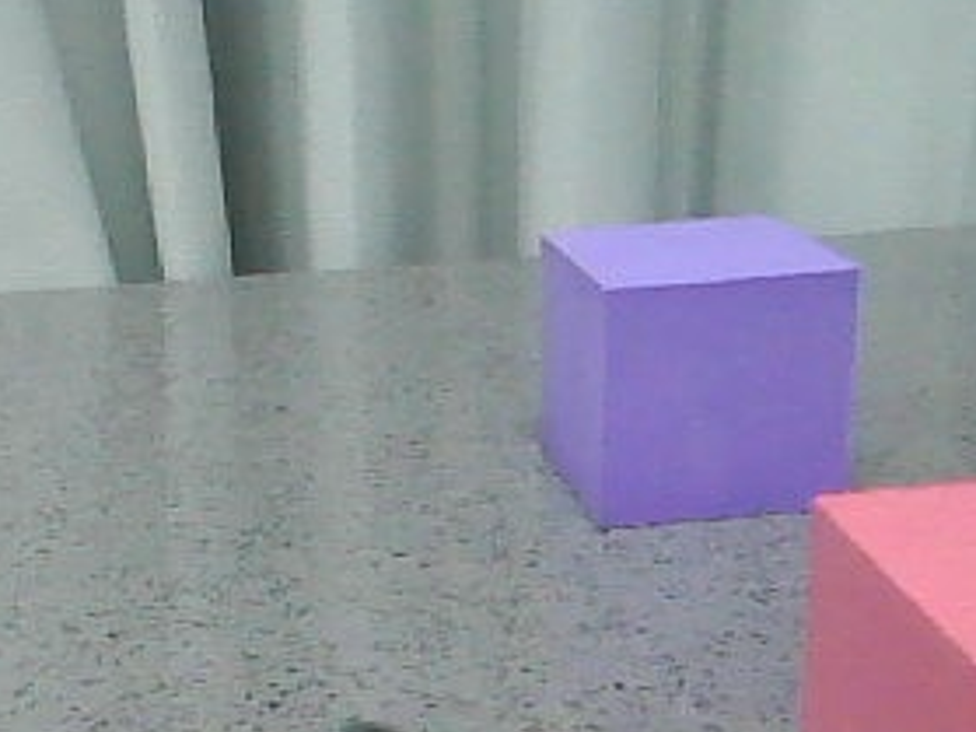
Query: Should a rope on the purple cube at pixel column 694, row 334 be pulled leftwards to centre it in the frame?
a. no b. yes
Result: b
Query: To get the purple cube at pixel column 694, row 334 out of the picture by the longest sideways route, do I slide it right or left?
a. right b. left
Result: b
